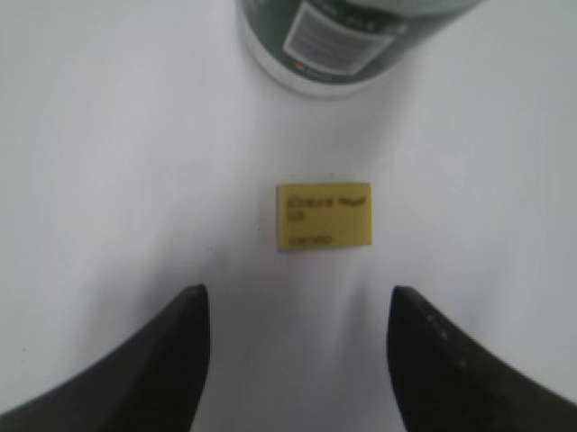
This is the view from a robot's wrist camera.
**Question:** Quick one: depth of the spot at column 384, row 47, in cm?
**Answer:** 9.2 centimetres

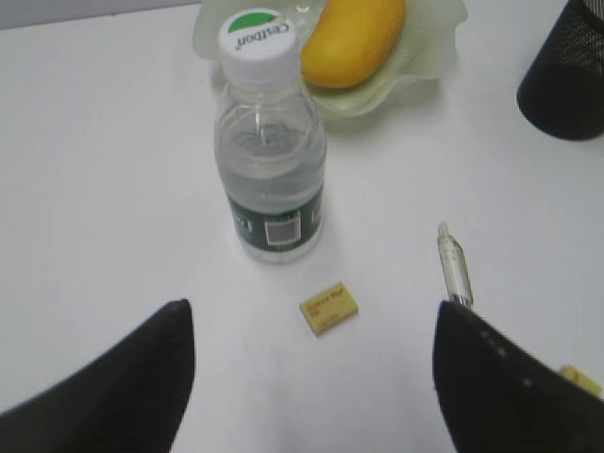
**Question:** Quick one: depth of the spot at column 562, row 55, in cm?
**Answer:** 32.5 centimetres

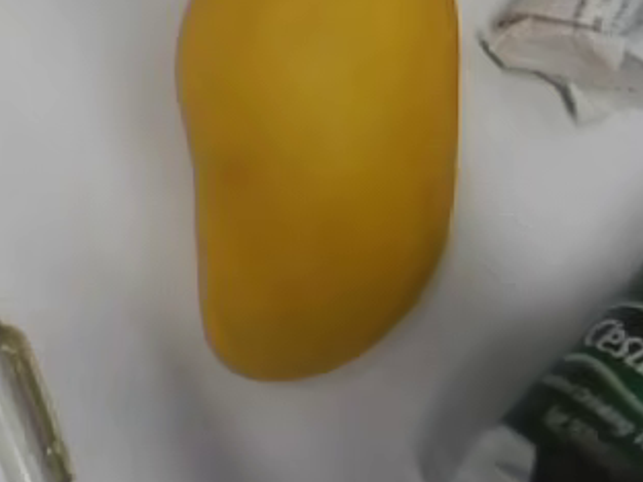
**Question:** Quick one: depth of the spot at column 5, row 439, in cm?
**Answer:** 24.1 centimetres

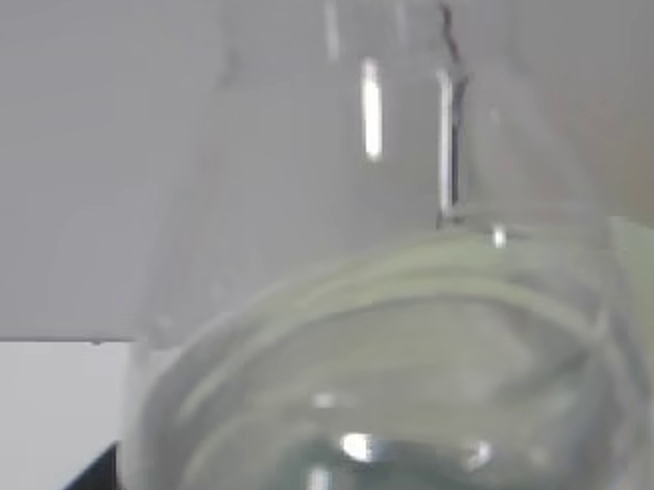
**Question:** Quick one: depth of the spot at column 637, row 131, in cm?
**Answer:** 34.2 centimetres

